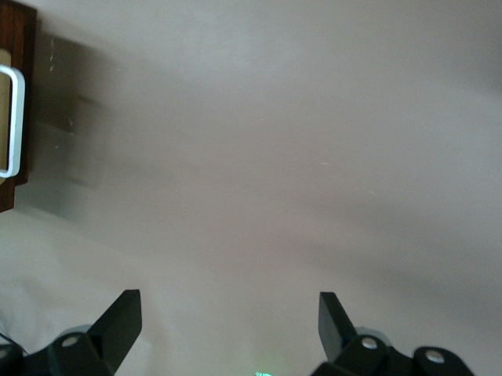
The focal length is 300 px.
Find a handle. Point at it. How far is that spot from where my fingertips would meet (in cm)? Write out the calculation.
Where the fingertips would meet: pixel (233, 299), depth ≈ 16.4 cm
Handle: pixel (14, 74), depth ≈ 42.7 cm
Ahead = object depth − fingertip depth = 42.7 − 16.4 = 26.3 cm
Right of the fingertips ≈ -32.7 cm
Down from the fingertips ≈ -22.2 cm
Total distance = √(ahead² + right² + down²) = √(26.3² + (-32.7)² + (-22.2)²) = 47.5 cm
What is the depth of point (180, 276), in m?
0.63
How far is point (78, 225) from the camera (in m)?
0.65
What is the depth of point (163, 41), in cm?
51.9
